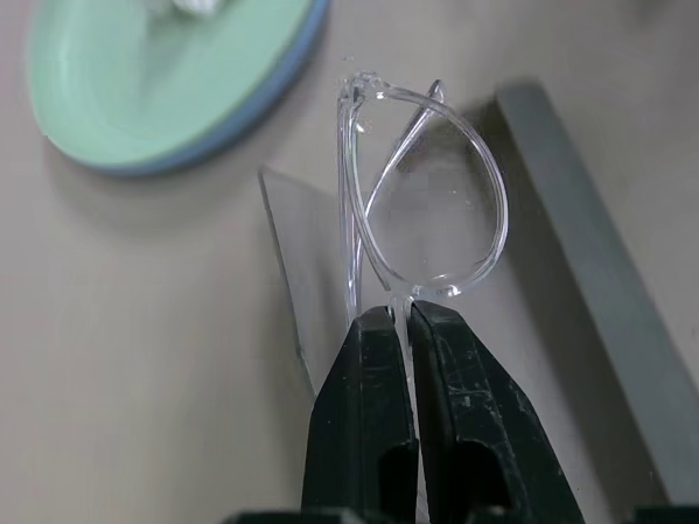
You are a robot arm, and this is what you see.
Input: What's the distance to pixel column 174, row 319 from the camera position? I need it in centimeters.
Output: Roughly 20.1 cm
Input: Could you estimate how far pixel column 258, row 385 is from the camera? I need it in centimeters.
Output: Roughly 18.0 cm
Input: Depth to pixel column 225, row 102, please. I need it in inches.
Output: Roughly 8.3 in
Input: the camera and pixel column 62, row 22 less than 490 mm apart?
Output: Yes
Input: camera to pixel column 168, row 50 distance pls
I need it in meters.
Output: Roughly 0.237 m
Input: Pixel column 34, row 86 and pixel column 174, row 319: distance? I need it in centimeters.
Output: Roughly 18.2 cm
